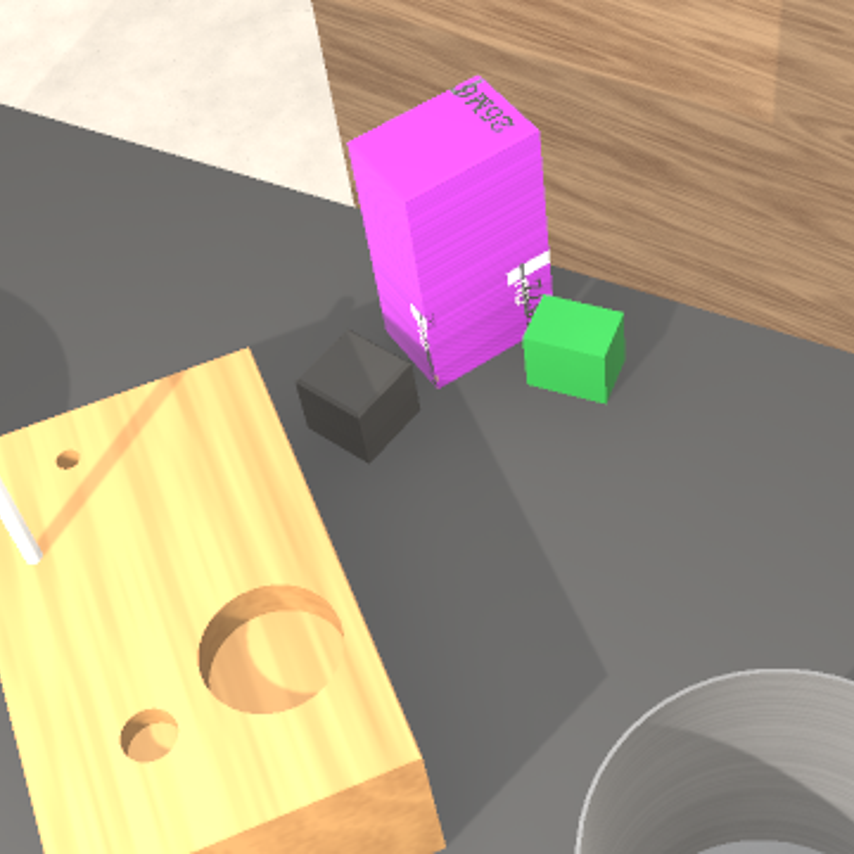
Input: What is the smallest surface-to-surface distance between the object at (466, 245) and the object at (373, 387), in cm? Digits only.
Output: 1.0
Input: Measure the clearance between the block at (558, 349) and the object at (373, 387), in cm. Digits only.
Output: 3.7
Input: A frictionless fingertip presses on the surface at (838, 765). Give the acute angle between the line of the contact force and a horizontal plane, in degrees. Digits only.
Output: 2
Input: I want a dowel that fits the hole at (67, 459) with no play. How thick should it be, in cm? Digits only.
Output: 0.7
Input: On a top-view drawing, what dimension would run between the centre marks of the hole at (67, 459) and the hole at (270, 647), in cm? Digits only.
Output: 9.2
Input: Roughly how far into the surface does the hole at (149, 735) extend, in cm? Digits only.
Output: 0.8
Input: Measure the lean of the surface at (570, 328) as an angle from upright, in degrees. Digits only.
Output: 90
